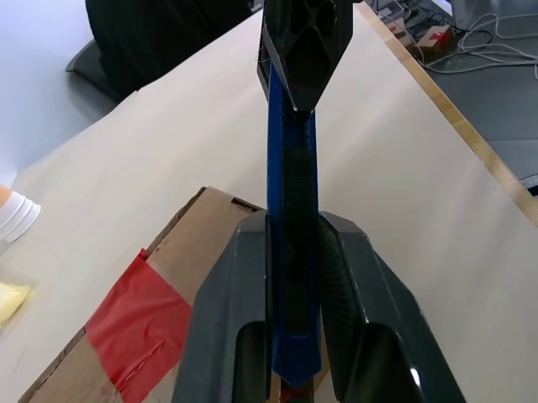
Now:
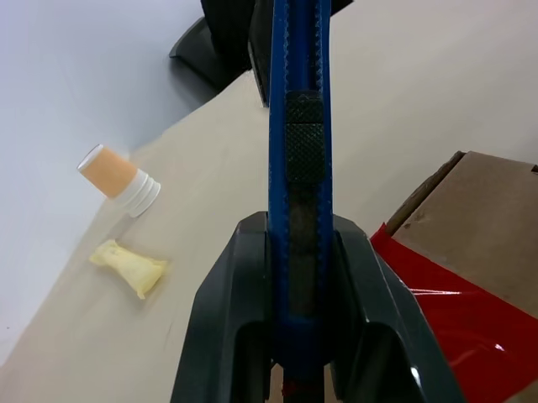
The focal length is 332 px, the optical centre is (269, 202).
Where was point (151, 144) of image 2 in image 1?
[43, 162]
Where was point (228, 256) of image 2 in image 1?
on the gripper
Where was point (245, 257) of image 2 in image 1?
on the gripper
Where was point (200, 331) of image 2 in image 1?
on the gripper
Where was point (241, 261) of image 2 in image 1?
on the gripper
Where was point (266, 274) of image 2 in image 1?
on the gripper
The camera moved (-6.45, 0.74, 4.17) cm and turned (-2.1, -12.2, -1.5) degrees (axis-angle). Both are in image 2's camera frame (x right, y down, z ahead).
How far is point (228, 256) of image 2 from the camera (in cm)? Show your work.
In image 1: it moves with the camera, so can't triangulate
Estimated depth ~ 6.9 cm
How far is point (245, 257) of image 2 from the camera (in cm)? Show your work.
In image 1: it moves with the camera, so can't triangulate
Estimated depth ~ 6.5 cm
